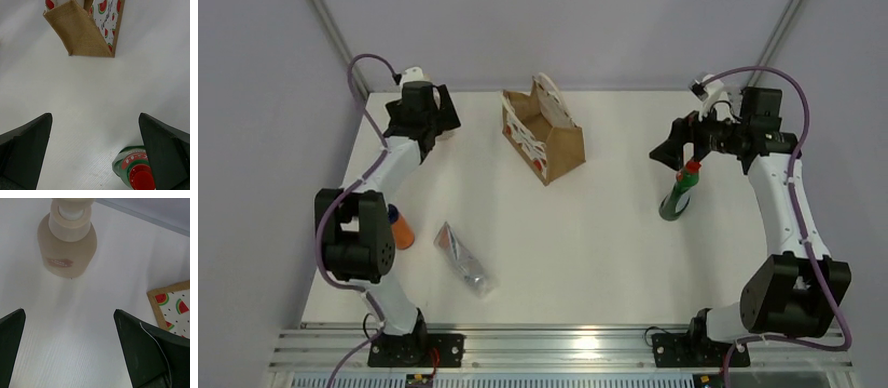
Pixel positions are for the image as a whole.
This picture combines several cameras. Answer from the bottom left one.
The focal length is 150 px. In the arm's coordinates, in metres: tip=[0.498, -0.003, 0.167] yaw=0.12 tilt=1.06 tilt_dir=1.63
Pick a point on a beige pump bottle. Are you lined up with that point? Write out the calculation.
Beige pump bottle: pixel (67, 241)
Spot straight below the gripper: (62, 319)
Offset right in the image ≈ -0.004 m
Offset up in the image ≈ 0.081 m
Image right, in the arm's axes = (cos(yaw), sin(yaw)) = (cos(0.12), sin(0.12)) = (0.993, 0.120)
Image up, in the arm's axes = (-sin(yaw), cos(yaw)) = (-0.120, 0.993)
Move = offset right * image right + offset up * image up = -0.004 * (0.993, 0.120) + 0.081 * (-0.120, 0.993) = (-0.014, 0.080) m
New position = tip + move = (0.498, -0.003) + (-0.014, 0.080) = (0.484, 0.077) m
Distance to move = sqrt((-0.014)^2 + 0.080^2) = 0.081 m
Lined up (within 0.02 m)? 0.081 >= 0.02, so no
